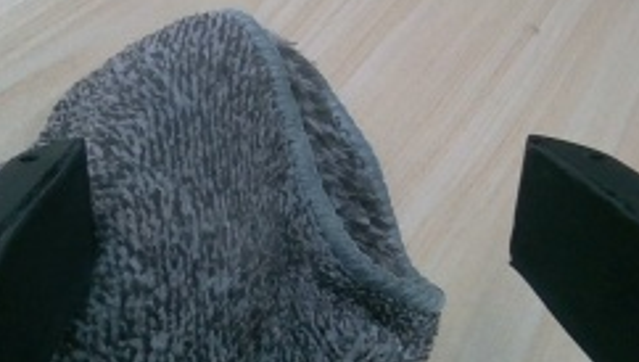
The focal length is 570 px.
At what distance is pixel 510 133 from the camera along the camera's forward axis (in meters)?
0.191

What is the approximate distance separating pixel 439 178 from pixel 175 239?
3.76 inches

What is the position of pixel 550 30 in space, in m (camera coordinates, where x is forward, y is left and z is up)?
(0.219, -0.084, 0.056)

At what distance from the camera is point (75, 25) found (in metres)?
0.167

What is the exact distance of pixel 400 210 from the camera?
0.550 feet

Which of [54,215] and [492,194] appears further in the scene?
[492,194]

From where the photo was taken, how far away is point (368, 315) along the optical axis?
0.132m

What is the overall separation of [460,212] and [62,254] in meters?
0.123

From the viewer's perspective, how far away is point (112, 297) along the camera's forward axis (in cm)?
8.3

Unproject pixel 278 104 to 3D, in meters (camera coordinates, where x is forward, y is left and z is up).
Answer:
(0.125, 0.009, 0.017)

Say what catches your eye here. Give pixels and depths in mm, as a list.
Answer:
- grey cloth [217, 254]: 107 mm

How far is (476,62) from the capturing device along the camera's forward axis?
202 mm

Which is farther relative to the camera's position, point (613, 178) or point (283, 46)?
point (283, 46)

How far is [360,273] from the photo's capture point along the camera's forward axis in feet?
0.421

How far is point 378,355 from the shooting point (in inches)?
4.96

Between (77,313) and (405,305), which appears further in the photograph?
(405,305)

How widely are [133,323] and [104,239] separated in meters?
0.014

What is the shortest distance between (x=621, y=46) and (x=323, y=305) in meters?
0.167
